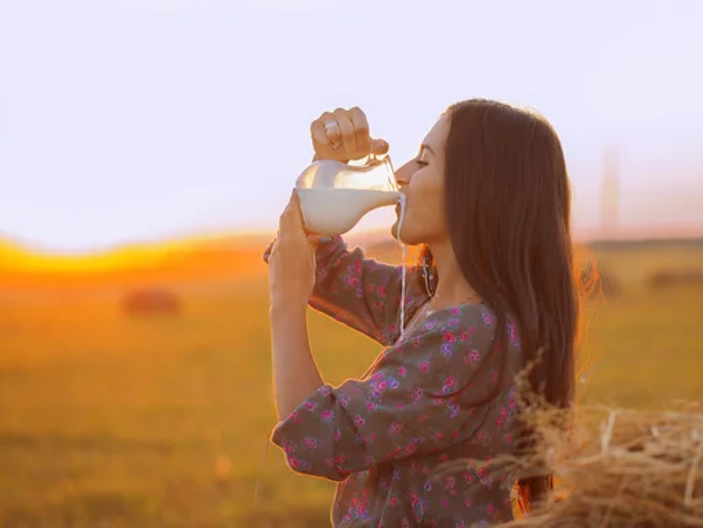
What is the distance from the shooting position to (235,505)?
5719mm

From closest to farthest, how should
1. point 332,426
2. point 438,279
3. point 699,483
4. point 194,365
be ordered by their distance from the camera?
point 699,483
point 332,426
point 438,279
point 194,365

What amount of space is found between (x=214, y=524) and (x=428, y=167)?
356 centimetres

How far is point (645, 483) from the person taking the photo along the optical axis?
1.41 metres

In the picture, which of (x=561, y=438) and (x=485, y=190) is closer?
(x=561, y=438)

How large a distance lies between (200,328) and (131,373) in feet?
12.5

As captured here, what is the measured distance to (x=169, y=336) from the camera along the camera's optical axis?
13.5 m

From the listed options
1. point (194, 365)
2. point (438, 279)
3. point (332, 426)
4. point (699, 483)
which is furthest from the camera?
point (194, 365)

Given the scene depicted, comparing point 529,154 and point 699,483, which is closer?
point 699,483

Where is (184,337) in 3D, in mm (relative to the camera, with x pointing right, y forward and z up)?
(-2214, 13459, -979)

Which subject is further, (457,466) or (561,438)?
(457,466)

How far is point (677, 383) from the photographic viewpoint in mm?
8865

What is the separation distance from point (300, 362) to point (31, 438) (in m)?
5.78

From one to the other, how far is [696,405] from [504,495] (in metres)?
0.70

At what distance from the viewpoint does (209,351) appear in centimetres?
1226

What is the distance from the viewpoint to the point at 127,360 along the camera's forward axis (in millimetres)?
11531

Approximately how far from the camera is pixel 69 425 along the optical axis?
787 centimetres

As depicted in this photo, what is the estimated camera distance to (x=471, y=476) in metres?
2.13

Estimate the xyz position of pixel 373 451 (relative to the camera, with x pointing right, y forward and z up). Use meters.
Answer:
(0.04, 2.02, -0.37)

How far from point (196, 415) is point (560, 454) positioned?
704 cm

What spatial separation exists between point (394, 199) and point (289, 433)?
0.60 meters

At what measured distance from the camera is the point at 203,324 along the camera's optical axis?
14.9 meters

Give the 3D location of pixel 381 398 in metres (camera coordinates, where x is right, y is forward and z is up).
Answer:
(0.06, 2.03, -0.27)
